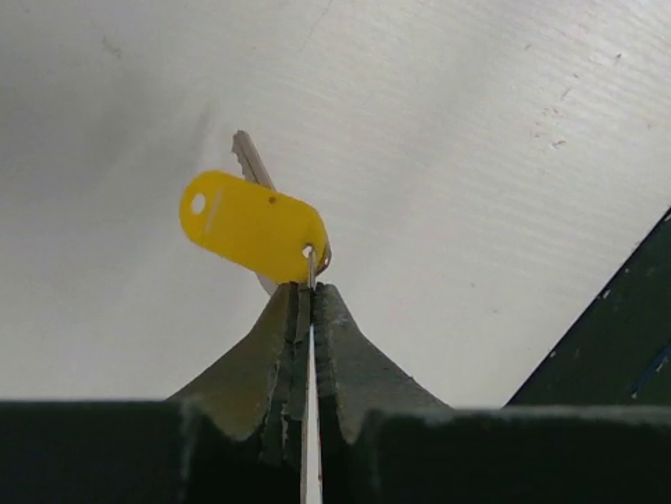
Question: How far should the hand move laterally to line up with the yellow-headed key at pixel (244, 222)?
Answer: Left 1.7 cm

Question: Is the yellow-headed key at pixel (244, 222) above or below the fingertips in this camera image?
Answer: Above

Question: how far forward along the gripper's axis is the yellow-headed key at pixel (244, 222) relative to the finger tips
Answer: Around 1.4 cm

